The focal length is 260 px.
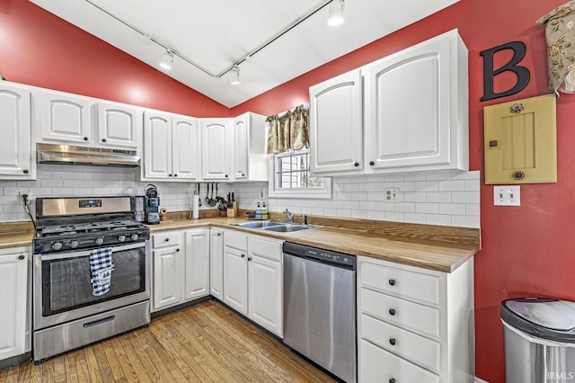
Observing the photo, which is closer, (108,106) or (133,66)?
(108,106)

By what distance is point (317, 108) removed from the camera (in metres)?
2.34

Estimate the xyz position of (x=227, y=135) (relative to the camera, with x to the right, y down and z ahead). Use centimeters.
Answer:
(-78, -74, 346)

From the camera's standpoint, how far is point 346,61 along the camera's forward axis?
2588mm

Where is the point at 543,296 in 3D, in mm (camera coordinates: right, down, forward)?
(1487, 609, 1539)

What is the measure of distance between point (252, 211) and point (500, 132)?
2.78 metres

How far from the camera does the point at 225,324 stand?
261 cm

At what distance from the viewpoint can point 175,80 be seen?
3570 mm

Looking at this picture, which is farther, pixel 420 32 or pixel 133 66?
pixel 133 66

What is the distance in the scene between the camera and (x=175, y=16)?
2475mm

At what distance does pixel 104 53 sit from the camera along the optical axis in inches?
119

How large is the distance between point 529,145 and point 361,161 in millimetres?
984

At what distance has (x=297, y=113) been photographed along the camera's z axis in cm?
287

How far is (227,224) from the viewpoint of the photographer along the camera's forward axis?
2877 mm

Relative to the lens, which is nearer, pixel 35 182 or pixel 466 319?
pixel 466 319

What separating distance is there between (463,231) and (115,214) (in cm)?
333

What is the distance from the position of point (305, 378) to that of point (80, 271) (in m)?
2.02

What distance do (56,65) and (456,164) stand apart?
148 inches

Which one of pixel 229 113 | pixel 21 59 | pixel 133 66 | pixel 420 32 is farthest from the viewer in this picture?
pixel 229 113

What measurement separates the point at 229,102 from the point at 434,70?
297 cm

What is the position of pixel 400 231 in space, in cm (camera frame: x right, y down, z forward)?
(92, 33, 216)

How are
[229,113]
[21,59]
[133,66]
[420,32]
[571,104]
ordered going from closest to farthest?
[571,104] → [420,32] → [21,59] → [133,66] → [229,113]

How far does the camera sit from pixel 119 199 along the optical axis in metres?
2.99
